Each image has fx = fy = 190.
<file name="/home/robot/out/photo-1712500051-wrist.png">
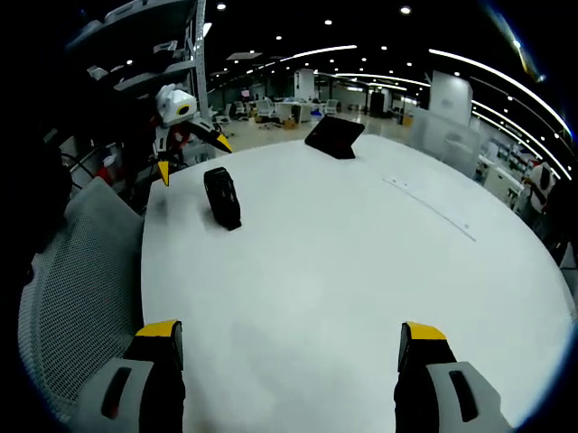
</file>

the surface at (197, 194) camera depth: 412mm
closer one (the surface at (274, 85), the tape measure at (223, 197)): The tape measure at (223, 197)
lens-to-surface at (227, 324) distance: 184mm
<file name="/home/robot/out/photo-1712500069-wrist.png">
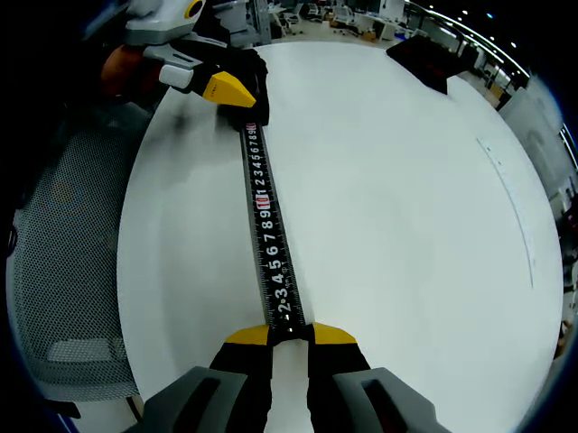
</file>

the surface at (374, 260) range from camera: 137mm
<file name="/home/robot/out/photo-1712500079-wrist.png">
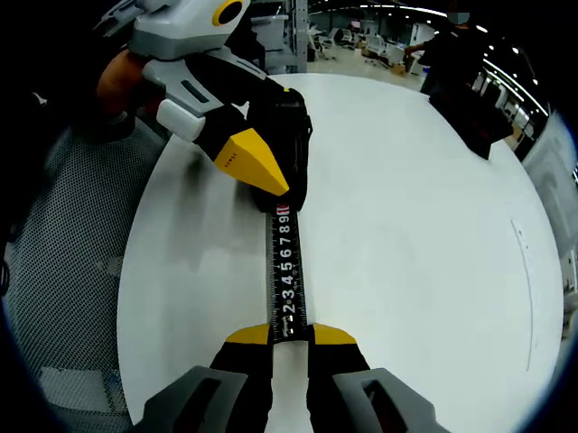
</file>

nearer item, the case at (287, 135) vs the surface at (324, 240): The case at (287, 135)
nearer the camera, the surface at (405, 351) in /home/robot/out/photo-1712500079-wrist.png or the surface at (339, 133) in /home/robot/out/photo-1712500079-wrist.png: The surface at (405, 351) in /home/robot/out/photo-1712500079-wrist.png
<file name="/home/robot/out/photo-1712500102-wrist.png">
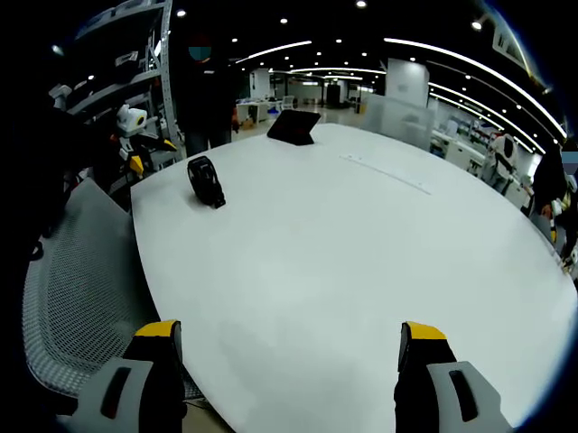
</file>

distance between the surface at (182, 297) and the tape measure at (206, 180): 229mm
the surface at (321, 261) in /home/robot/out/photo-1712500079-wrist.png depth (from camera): 151mm
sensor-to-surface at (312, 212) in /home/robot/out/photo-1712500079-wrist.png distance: 173mm
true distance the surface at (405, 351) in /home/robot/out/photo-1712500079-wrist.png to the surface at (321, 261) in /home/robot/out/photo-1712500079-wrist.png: 107mm
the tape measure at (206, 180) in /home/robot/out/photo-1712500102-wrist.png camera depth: 338mm
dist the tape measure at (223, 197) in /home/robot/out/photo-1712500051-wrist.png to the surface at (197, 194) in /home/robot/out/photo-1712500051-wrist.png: 158mm
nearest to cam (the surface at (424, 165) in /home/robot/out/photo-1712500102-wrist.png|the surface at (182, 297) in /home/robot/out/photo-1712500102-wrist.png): The surface at (182, 297) in /home/robot/out/photo-1712500102-wrist.png
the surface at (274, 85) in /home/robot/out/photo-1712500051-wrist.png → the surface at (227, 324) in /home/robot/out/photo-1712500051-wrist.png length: 6436mm
